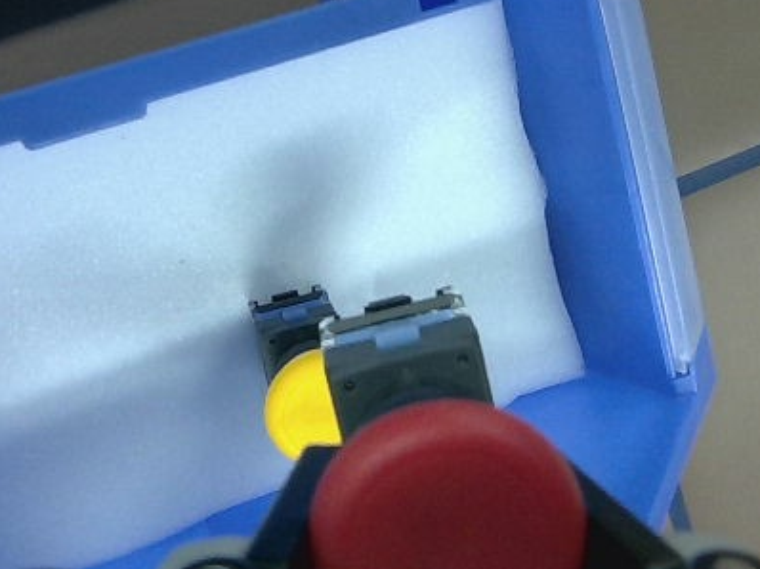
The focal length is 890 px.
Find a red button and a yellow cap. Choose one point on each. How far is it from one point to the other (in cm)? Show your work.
Red button: pixel (447, 514), depth: about 13.0 cm
Yellow cap: pixel (298, 413), depth: about 28.9 cm
Gap in the image plane: about 4.4 cm
Depth gap = 28.9 - 13.0 = 15.9 cm
Straight-line distance = sqrt(gap in the image plane^2 + depth gap^2) = sqrt(4.4^2 + 15.9^2) = 16.5 cm
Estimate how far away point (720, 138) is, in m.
0.413
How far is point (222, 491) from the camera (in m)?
0.357
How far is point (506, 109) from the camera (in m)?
0.359
